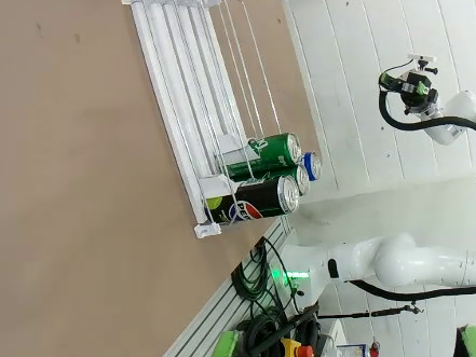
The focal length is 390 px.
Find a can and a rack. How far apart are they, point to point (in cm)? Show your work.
Can: pixel (268, 198), depth: about 52.9 cm
Rack: pixel (175, 22), depth: about 55.6 cm
Gap in the image plane: about 32.6 cm
Depth gap = 55.6 - 52.9 = 2.7 cm
Distance = sqrt(gap in the image plane^2 + depth gap^2) = sqrt(32.6^2 + 2.7^2) = 32.7 cm
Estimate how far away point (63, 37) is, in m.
0.360
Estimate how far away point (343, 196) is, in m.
2.158
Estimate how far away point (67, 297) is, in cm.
34.9
